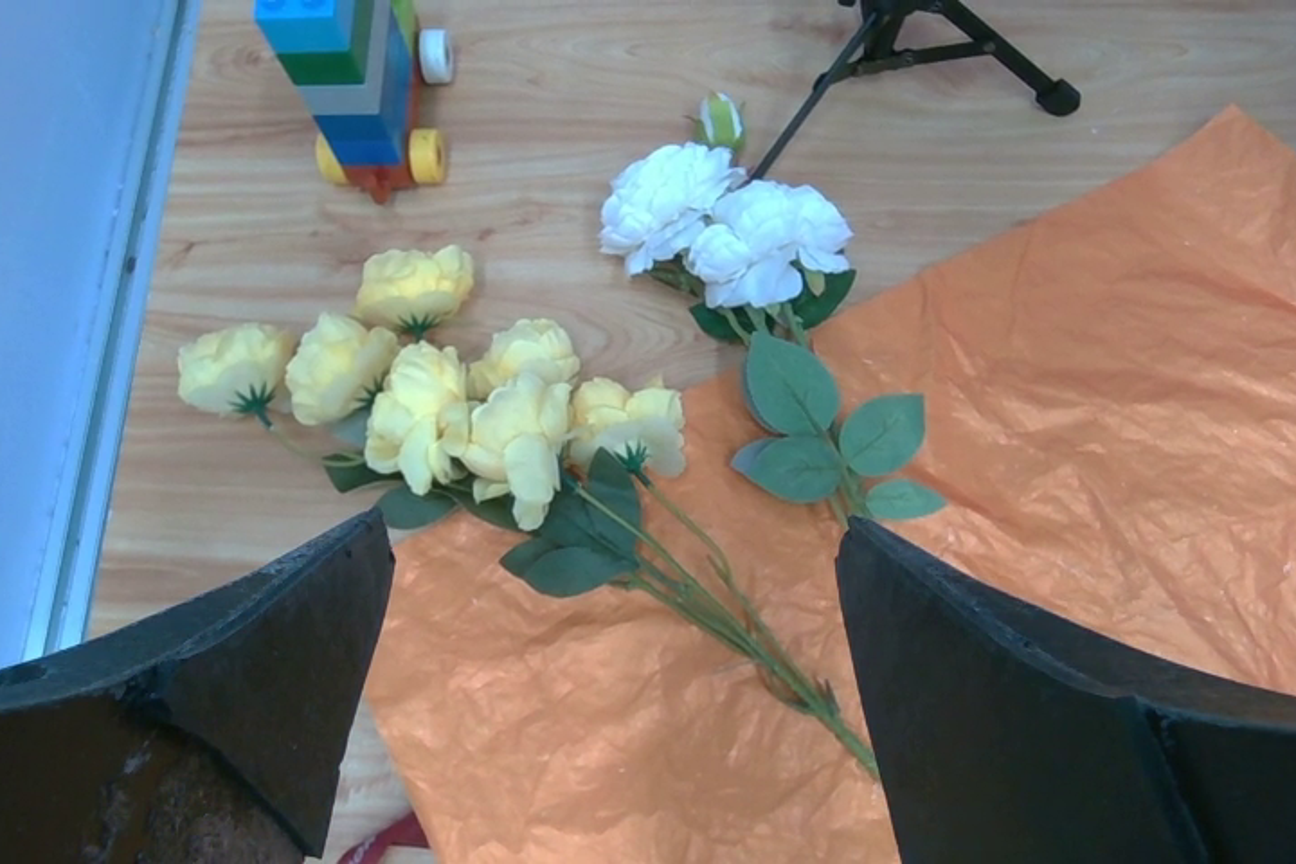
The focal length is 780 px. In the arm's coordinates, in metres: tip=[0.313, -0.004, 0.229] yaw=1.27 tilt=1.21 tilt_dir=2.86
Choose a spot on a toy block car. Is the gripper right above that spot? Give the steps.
Toy block car: pixel (360, 54)
Going straight down, the gripper lands at: (631, 625)
Offset right in the picture ≈ -0.116 m
Offset up in the picture ≈ 0.229 m
Picture right, in the arm's axes = (cos(yaw), sin(yaw)) = (cos(1.27), sin(1.27)) = (0.296, 0.955)
Picture up, in the arm's axes = (-sin(yaw), cos(yaw)) = (-0.955, 0.296)
Move = offset right × picture right + offset up × picture up = -0.116 × (0.296, 0.955) + 0.229 × (-0.955, 0.296) = (-0.253, -0.043) m
Target = tip + move = (0.313, -0.004) + (-0.253, -0.043) = (0.060, -0.047) m
Distance to move = √((-0.253)² + (-0.043)²) = 0.257 m
Lined up (within 0.02 m)? 0.257 ≥ 0.02, so no
